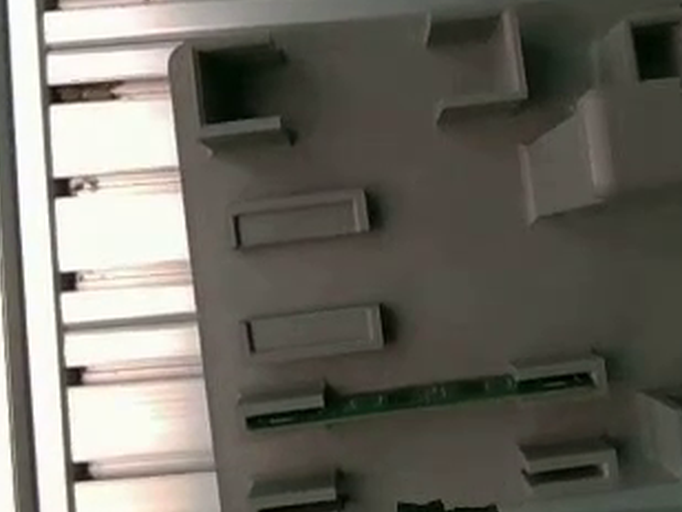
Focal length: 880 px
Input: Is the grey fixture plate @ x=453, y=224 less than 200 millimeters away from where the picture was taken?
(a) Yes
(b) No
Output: b
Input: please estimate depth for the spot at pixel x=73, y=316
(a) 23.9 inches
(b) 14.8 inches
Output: b
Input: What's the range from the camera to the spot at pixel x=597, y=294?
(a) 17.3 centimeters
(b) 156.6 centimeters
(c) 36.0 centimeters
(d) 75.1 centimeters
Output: c
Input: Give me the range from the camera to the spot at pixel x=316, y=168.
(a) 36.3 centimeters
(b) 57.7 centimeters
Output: a
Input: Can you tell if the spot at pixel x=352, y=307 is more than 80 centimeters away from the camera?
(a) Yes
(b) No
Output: b
